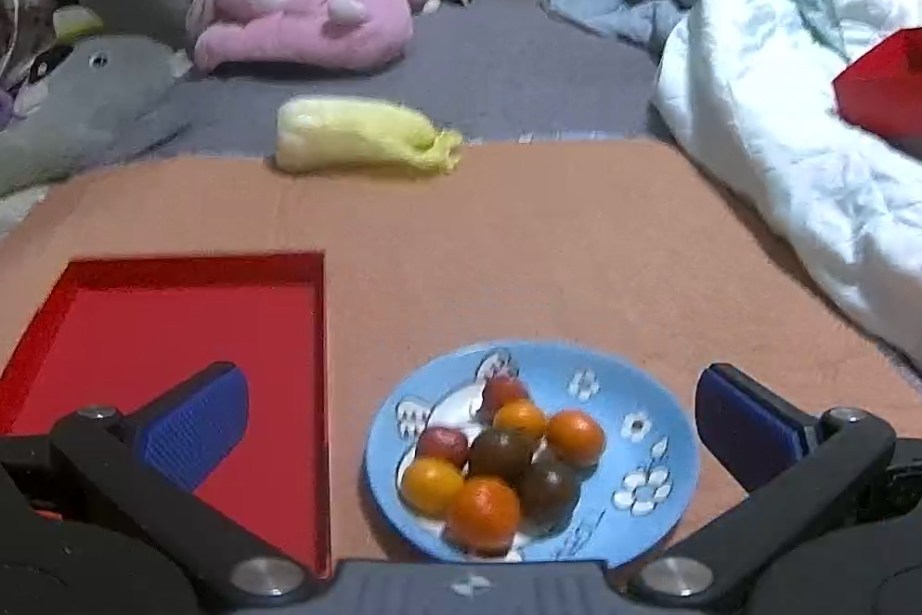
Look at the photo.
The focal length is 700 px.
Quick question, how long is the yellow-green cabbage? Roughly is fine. approx. 22 cm
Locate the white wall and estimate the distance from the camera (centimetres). I can't find the white wall in this picture.
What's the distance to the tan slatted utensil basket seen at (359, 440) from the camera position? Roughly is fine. I don't see any tan slatted utensil basket in this image.
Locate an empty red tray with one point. (169, 332)
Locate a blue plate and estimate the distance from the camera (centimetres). (647, 443), 42 cm
